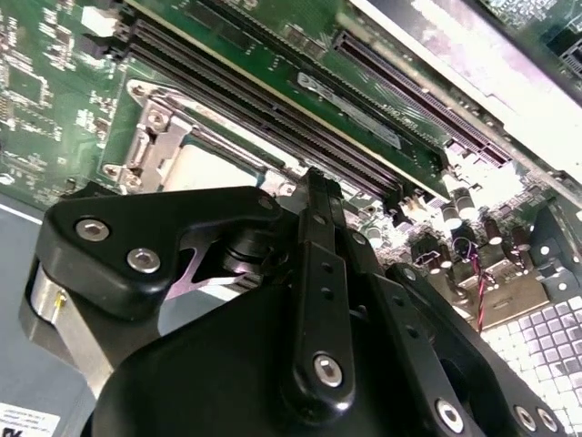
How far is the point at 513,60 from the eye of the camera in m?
0.067

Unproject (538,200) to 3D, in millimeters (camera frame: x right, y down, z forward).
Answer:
(122, -8, 175)

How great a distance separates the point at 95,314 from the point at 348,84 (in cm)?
12.1

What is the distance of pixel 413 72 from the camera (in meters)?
0.068

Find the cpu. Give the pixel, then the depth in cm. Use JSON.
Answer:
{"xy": [205, 167], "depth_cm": 17.3}

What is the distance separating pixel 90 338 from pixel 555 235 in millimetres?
201

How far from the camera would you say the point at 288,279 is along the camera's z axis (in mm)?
94

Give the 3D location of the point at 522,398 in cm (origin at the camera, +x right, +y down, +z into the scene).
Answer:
(5.3, 4.1, 8.1)

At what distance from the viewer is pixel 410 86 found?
0.131 meters

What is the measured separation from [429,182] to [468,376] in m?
0.073

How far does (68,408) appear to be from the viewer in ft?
0.584

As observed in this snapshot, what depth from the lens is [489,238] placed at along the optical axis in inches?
7.20

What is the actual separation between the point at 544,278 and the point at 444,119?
99mm

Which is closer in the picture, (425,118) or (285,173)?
(425,118)

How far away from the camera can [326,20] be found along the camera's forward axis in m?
0.128

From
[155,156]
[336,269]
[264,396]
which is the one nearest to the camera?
[264,396]

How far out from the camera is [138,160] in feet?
0.580

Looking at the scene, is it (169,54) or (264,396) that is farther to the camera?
(169,54)
